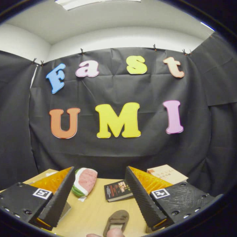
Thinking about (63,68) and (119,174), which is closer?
(119,174)

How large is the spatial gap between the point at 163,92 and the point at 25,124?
142.0cm

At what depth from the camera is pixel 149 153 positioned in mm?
787

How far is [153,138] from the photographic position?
2.621ft

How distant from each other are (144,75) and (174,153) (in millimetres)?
818

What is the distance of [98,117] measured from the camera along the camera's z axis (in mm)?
858

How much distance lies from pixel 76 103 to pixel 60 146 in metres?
0.484

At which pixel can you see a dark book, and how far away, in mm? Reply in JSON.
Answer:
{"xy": [118, 190], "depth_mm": 465}

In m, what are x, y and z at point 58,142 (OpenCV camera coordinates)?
(-0.557, 0.258, 0.851)

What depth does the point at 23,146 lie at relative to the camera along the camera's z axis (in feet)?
2.371

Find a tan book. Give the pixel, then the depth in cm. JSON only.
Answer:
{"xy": [167, 173], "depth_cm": 52.2}

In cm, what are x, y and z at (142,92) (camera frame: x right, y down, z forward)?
(20.3, -24.8, 84.5)

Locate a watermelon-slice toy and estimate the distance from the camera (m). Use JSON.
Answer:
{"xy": [85, 181], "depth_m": 0.491}

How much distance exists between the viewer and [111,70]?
2.856 ft

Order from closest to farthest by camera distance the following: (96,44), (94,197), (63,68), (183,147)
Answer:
1. (94,197)
2. (183,147)
3. (63,68)
4. (96,44)

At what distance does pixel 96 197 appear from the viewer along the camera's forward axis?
17.90 inches

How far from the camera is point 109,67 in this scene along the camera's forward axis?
0.873m

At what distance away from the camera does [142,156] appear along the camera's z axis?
0.788 metres

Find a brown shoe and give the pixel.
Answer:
(116, 221)

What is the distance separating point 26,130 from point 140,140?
1153 mm

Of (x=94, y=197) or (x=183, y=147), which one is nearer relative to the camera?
(x=94, y=197)
